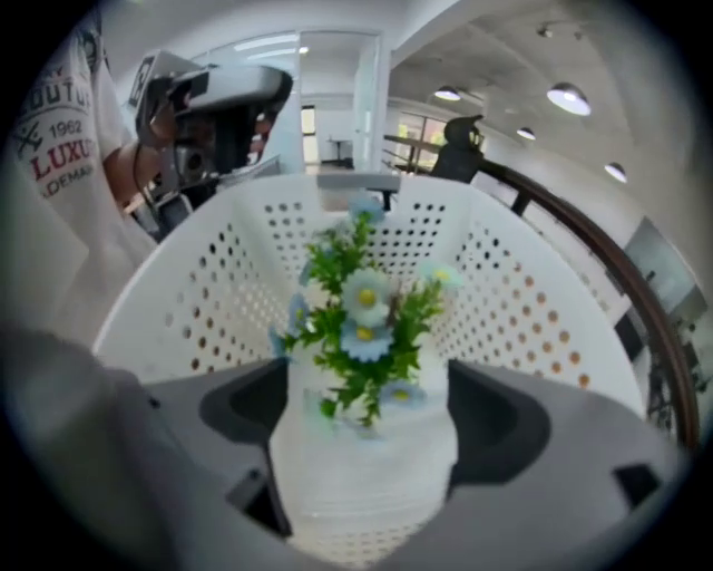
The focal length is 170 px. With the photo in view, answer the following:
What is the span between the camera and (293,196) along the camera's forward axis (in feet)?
0.458

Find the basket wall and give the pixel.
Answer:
[524, 302]

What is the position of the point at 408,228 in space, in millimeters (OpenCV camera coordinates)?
(51, -57, 175)

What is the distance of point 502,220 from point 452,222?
6.0 cm

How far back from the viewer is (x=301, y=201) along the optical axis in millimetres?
143

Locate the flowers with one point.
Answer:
(362, 318)

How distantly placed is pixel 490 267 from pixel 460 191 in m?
0.085

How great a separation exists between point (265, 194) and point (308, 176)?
44mm

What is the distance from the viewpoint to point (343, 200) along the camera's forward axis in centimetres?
250.3

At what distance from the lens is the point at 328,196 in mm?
2587

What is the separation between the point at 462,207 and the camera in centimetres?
16.1

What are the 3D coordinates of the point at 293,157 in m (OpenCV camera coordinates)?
(-0.912, -1.642, 1.863)

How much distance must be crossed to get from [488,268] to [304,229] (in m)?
0.192

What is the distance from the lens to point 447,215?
168mm

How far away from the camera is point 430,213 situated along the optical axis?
0.166 metres

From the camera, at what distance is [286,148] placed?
69.15 inches
